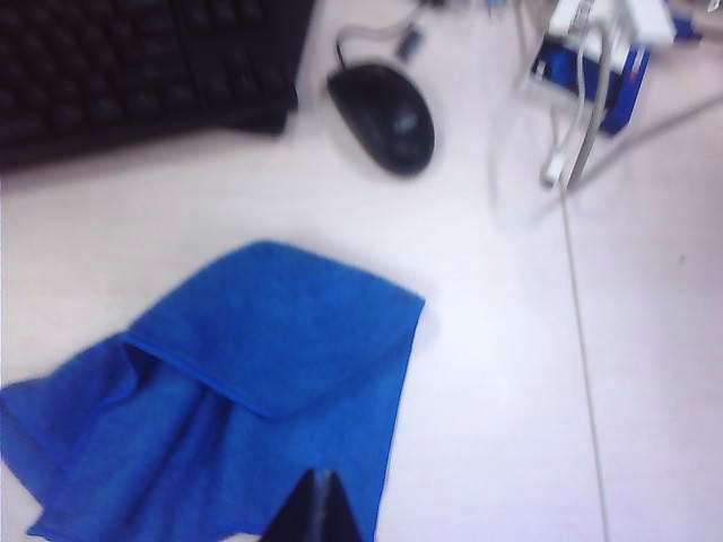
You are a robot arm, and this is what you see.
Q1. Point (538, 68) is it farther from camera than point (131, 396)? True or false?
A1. True.

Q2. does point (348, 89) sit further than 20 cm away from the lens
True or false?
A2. True.

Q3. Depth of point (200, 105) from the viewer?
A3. 36.0 cm.

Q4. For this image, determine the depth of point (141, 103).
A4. 34.9 cm.

